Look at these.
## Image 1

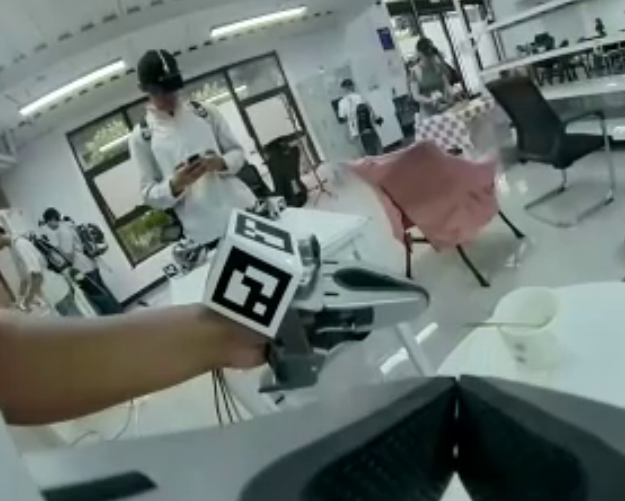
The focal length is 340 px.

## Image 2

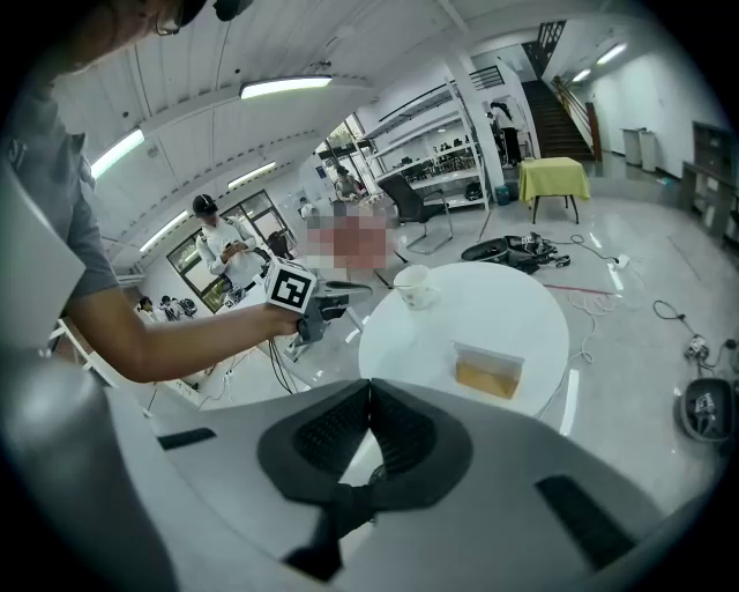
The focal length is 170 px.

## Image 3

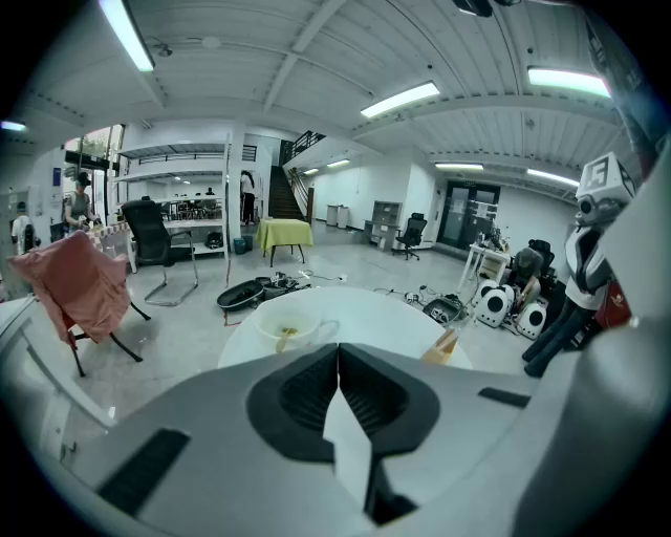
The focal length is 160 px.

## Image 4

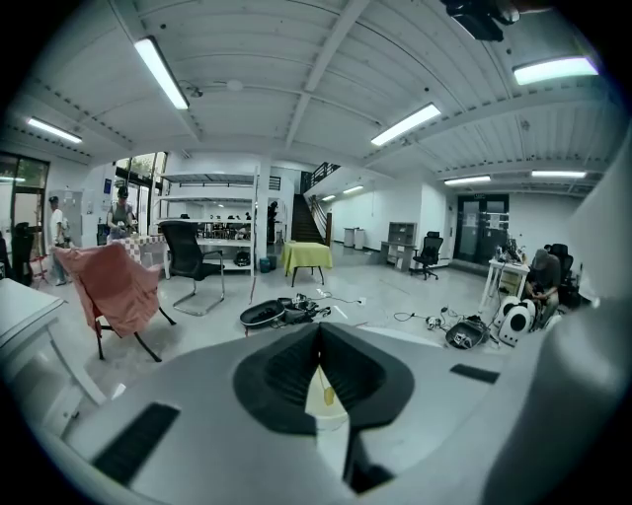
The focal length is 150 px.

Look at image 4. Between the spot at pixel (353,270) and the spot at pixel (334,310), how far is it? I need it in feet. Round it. The real-world distance between the spot at pixel (334,310) and the spot at pixel (353,270) is approximately 6 ft.
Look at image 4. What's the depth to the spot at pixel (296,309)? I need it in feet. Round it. The spot at pixel (296,309) sits 5 ft from the camera.
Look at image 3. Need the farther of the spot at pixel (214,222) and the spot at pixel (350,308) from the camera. Seen from the camera, of the spot at pixel (214,222) and the spot at pixel (350,308) the further one is the spot at pixel (214,222).
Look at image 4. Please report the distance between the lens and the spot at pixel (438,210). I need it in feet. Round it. In camera coordinates, the spot at pixel (438,210) has a depth of 11 ft.
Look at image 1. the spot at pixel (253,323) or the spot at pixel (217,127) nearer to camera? When the spot at pixel (253,323) and the spot at pixel (217,127) are compared by distance to the camera, the closer is the spot at pixel (253,323).
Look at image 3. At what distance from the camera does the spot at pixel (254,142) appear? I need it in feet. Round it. From the lens, the spot at pixel (254,142) is about 19 ft away.
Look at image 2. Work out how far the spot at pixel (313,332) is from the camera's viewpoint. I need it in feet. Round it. The camera sees the spot at pixel (313,332) at a depth of 1 ft.
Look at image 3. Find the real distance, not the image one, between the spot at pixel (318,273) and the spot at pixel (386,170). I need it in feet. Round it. The spot at pixel (318,273) and the spot at pixel (386,170) are 12 ft apart.
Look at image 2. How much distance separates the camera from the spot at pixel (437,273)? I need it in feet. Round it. The distance from the camera to the spot at pixel (437,273) comes out to 2 ft.
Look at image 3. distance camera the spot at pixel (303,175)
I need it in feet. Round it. The estimated depth of the spot at pixel (303,175) from the camera is 19 ft.
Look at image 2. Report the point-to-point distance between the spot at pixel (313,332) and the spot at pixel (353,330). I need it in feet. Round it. The Euclidean distance from the spot at pixel (313,332) to the spot at pixel (353,330) measures 4 ft.
